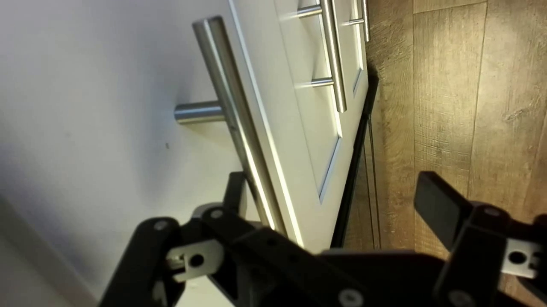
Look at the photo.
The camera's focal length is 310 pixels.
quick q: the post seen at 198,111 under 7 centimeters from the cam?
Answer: No.
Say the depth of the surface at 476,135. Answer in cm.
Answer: The camera is 88.8 centimeters from the surface at 476,135.
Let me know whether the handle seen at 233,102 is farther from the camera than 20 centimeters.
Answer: No.
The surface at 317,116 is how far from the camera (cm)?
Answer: Its depth is about 37.4 centimeters.
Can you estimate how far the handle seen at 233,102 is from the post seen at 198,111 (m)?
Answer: Approximately 0.019 meters.
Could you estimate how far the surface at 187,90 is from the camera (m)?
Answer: Approximately 0.152 meters.
